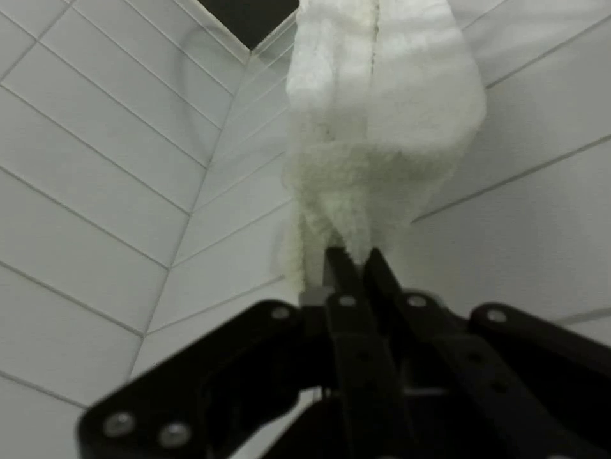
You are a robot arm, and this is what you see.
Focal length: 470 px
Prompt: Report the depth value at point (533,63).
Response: approximately 24.7 cm

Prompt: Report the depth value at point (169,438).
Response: approximately 8.3 cm

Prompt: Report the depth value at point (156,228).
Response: approximately 47.0 cm

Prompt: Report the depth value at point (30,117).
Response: approximately 41.5 cm

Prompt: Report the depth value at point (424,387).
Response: approximately 10.7 cm

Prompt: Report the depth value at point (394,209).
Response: approximately 17.5 cm

